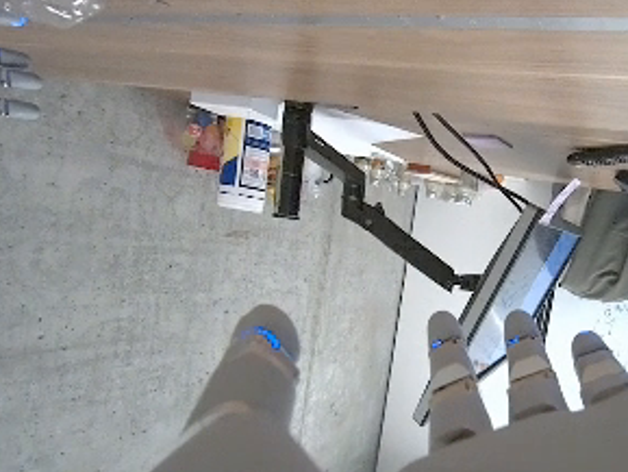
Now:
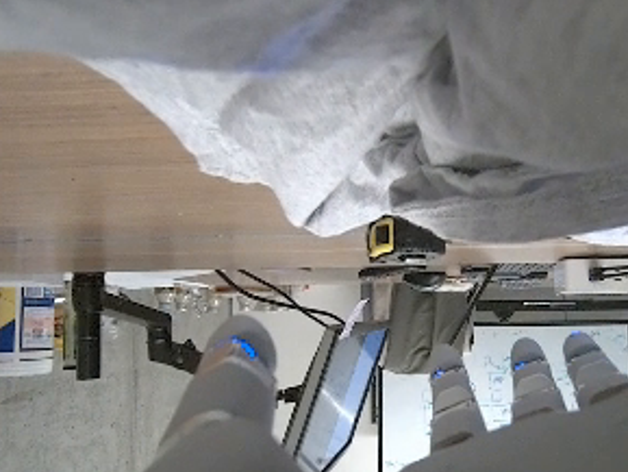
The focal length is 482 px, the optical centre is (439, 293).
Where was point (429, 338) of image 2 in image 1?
[620, 262]
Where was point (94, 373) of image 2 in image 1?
[293, 212]
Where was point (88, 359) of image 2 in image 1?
[289, 196]
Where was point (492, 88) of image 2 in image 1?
out of view
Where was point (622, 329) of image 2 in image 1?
out of view
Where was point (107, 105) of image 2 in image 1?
out of view
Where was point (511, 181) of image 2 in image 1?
out of view
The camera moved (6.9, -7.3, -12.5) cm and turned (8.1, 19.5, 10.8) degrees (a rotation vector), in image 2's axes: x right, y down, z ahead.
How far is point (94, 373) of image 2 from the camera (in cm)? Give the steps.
Match in image 1: (293, 212)
Lens distortion: small, but non-square pixels can throw off triangulation
Depth by eye ~ 86.0 cm
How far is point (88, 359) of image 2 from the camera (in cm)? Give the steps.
Match in image 1: (289, 196)
Lens distortion: small, but non-square pixels can throw off triangulation
Depth by eye ~ 84.7 cm
